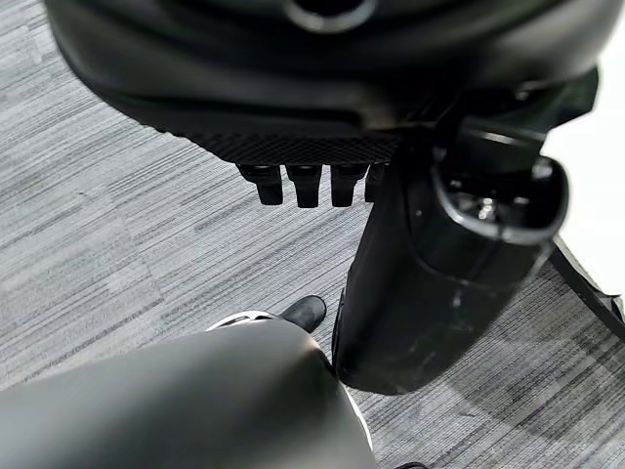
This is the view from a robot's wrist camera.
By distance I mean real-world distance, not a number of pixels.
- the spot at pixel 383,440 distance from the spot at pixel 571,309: 47 cm.
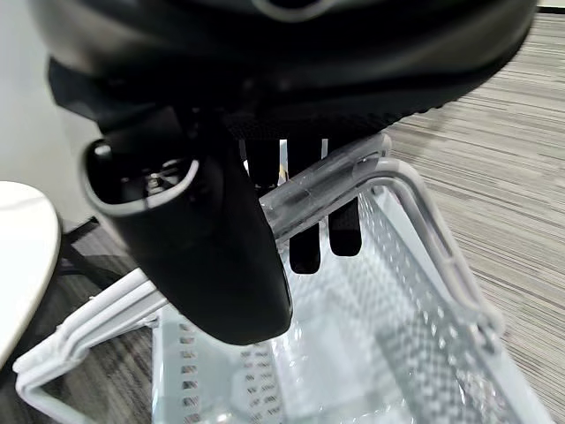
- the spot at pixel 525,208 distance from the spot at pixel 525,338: 43 cm.
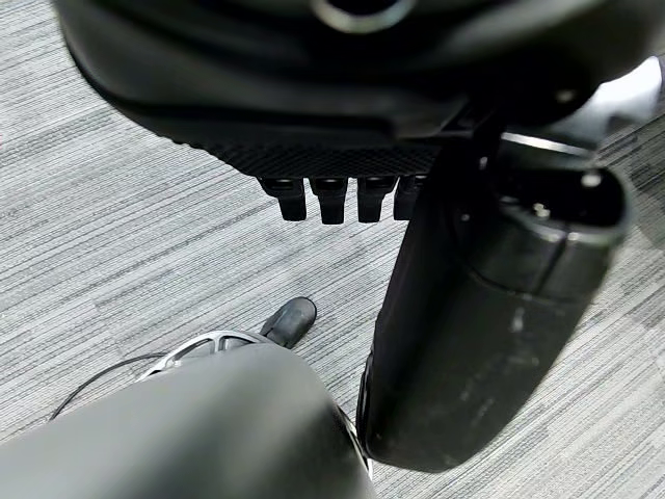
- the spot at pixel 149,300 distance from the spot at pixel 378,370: 61 cm.
